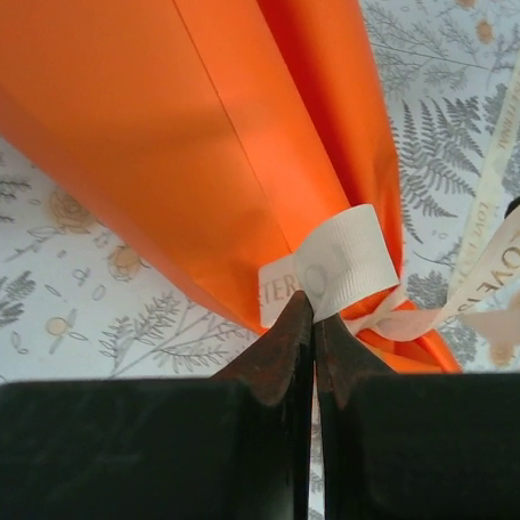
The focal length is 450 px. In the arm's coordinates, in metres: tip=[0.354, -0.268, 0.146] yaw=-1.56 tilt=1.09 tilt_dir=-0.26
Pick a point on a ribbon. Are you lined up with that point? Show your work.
Ribbon: pixel (342, 259)
Going straight down, the gripper lands at: (313, 303)
Offset right in the picture ~ -0.007 m (measured in the arm's xy plane; from this camera angle, the point appears right of the landing spot)
Offset up in the picture ~ 0.010 m
Picture right, in the arm's axes = (cos(yaw), sin(yaw)) = (cos(-1.56), sin(-1.56)) = (0.011, -1.000)
Picture up, in the arm's axes = (-sin(yaw), cos(yaw)) = (1.000, 0.011)
Move = offset right * picture right + offset up * picture up = -0.007 * (0.011, -1.000) + 0.010 * (1.000, 0.011) = (0.010, 0.007) m
New position = tip + move = (0.354, -0.268) + (0.010, 0.007) = (0.364, -0.261) m
Length of the move = sqrt(0.010**2 + 0.007**2) = 0.012 m
Lined up (within 0.02 m)? 0.012 < 0.02, so yes
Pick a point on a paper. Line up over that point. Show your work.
Paper: pixel (178, 122)
Going straight down, the gripper lands at: (313, 303)
Offset right in the picture ~ -0.041 m
Offset up in the picture ~ 0.070 m
Picture right, in the arm's axes = (cos(yaw), sin(yaw)) = (cos(-1.56), sin(-1.56)) = (0.011, -1.000)
Picture up, in the arm's axes = (-sin(yaw), cos(yaw)) = (1.000, 0.011)
Move = offset right * picture right + offset up * picture up = -0.041 * (0.011, -1.000) + 0.070 * (1.000, 0.011) = (0.070, 0.042) m
New position = tip + move = (0.354, -0.268) + (0.070, 0.042) = (0.424, -0.226) m
Length of the move = sqrt(0.070**2 + 0.042**2) = 0.082 m
Lined up to begin with (within 0.02 m)? 0.082 >= 0.02, so no
